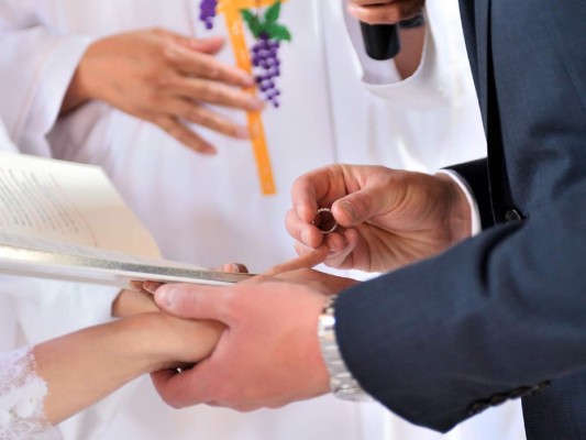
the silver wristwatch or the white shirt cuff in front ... The silver wristwatch
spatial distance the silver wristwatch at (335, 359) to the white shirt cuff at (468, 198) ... 31.2 centimetres
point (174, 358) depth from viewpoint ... 96.4 centimetres
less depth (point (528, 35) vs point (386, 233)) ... Point (528, 35)
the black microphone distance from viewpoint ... 123.5 centimetres
